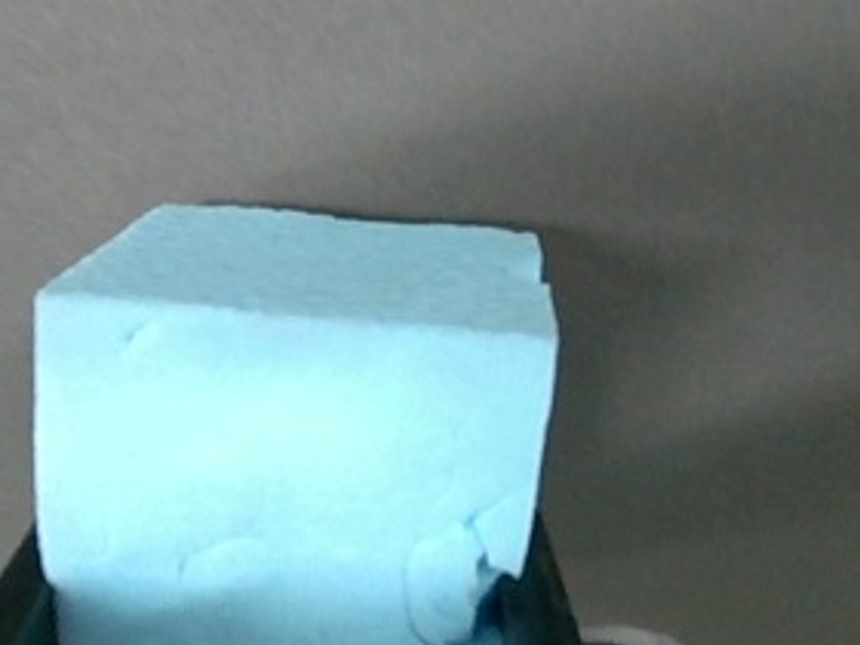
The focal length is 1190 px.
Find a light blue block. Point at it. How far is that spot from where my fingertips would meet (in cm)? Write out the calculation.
Where the fingertips would meet: at (291, 623), depth ≈ 16.4 cm
Light blue block: at (290, 406), depth ≈ 13.9 cm
Forward = object depth - fingertip depth = 13.9 - 16.4 = -2.5 cm
Right of the fingertips ≈ 0.1 cm
Down from the fingertips ≈ -3.5 cm
Total distance = sqrt(forward^2 + right^2 + down^2) = sqrt((-2.5)^2 + 0.1^2 + (-3.5)^2) = 4.3 cm
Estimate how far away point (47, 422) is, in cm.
14.1
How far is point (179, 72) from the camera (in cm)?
19.3
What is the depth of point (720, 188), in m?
0.186
